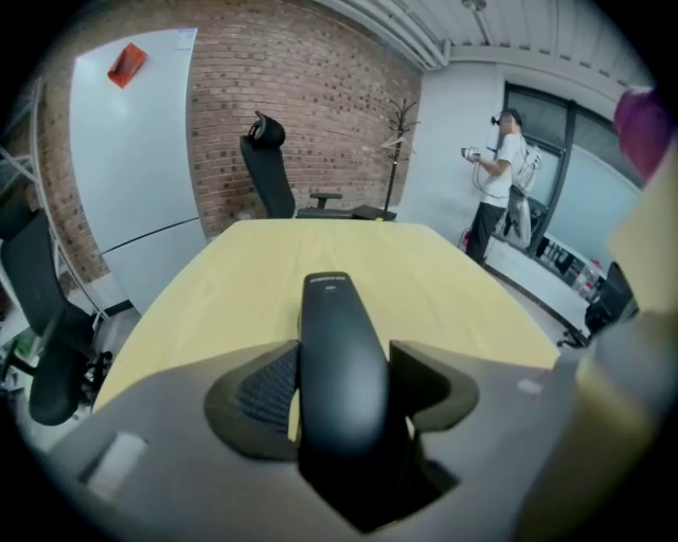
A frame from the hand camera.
> Is the spot at 247,273 or is the spot at 435,216 the farther one from the camera?
The spot at 435,216.
> how much behind the spot at 329,385 is the spot at 368,154
Roughly 1.51 m.
> Relative to the camera, is the spot at 348,121 nearer than the spot at 309,362? Answer yes or no.
No.
> Distance of the spot at 435,216 relative to the spot at 348,121?
Roughly 1.74 m.
> How much distance separates the camera from the spot at 449,170?
Roughly 1.72 m.
